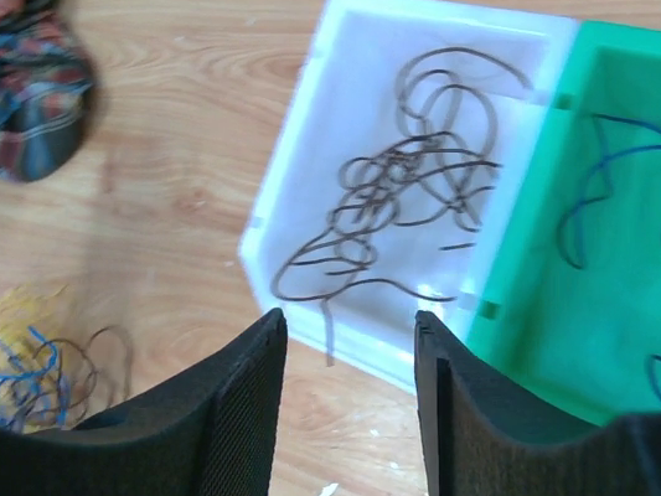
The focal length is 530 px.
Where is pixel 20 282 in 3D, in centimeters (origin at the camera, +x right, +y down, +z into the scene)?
(-25.5, 2.8, 46.1)

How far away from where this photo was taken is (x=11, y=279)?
0.466 meters

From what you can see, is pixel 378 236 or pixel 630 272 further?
pixel 378 236

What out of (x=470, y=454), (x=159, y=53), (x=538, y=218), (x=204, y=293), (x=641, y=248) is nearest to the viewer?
(x=470, y=454)

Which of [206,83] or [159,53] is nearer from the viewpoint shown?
[206,83]

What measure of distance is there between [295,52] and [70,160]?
0.217 metres

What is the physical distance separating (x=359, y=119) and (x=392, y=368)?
0.454ft

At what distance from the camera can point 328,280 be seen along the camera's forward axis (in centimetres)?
30.7

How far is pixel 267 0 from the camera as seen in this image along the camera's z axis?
38.5 centimetres

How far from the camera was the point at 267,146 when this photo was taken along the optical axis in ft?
1.206

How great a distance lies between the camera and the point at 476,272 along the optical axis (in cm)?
21.5

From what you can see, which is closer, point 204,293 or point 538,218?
point 538,218

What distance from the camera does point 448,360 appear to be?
0.337 ft

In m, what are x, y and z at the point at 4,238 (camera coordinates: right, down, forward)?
(-0.277, -0.008, 0.477)

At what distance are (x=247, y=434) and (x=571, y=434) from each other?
6.6cm

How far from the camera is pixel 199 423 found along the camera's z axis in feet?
0.262

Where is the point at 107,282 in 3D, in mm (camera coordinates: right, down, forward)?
(-168, 26, 417)

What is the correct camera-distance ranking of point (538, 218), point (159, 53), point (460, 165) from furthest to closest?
point (159, 53)
point (460, 165)
point (538, 218)

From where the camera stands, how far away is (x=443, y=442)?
4.05 inches

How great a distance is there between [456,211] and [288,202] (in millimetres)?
96

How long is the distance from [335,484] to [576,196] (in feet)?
0.697

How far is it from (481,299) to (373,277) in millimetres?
107

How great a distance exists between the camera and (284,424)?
33.3 centimetres
